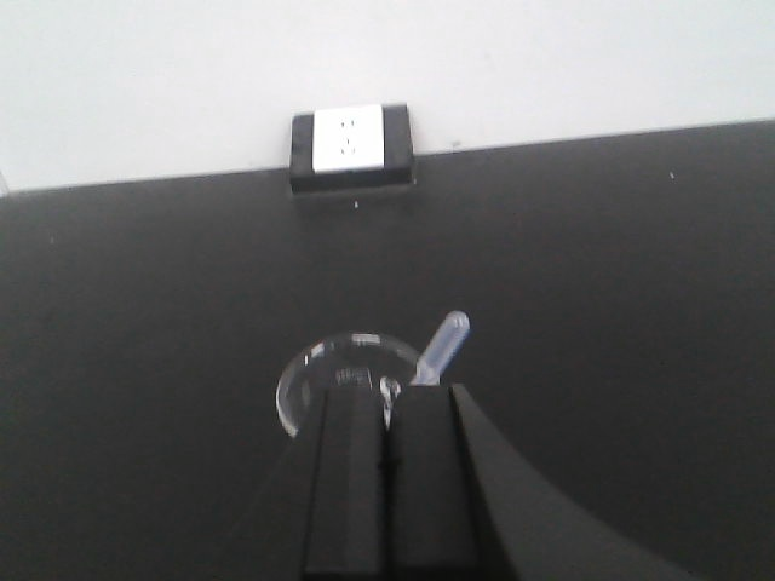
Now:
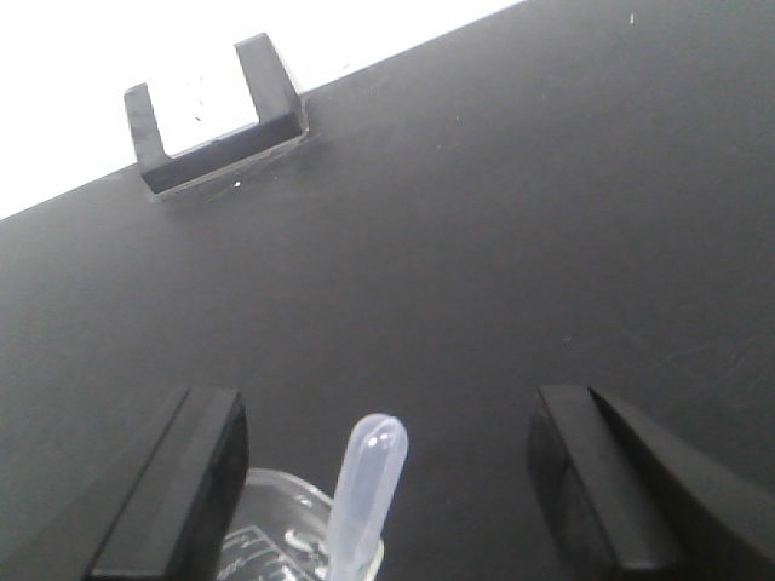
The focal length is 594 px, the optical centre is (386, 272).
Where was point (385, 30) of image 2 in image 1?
[492, 128]
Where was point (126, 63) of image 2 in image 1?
[303, 98]
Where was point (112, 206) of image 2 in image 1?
[259, 193]
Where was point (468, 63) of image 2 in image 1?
[545, 170]
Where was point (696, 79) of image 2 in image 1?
[697, 230]
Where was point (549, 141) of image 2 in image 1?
[583, 240]
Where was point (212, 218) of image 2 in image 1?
[333, 222]
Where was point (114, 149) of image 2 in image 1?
[270, 153]
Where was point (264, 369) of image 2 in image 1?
[353, 325]
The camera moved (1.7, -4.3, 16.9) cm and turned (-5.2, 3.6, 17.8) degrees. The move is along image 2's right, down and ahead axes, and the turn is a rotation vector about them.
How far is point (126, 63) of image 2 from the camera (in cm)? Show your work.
Same point in image 1: (303, 98)
Lens distortion: small
Corrected for the turn = (303, 98) rotated by (5.2, -3.6, -17.8) degrees = (202, 77)
Shift in x = 202 - 126 = 76 px
Pixels from centre = 202 - 386 = -184 px
Depth = (focal length · move right - pixels from centre · move ahead) / shift = (594 · 1.7 - (-184) · 16.9) / 76 = (1009.8 - (-3109.6)) / 76 = 4119.4 / 76 = 54.2 cm
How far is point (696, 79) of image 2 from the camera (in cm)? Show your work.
Same point in image 1: (697, 230)
Lens distortion: small
Corrected for the turn = (697, 230) rotated by (5.2, -3.6, -17.8) degrees = (621, 91)
Shift in x = 621 - 696 = -75 px
Pixels from centre = 621 - 386 = 235 px
Depth = (focal length · move right - pixels from centre · move ahead) / shift = (594 · 1.7 - 235 · 16.9) / (-75) = (1009.8 - 3971.5) / (-75) = -2961.7 / (-75) = 39.5 cm
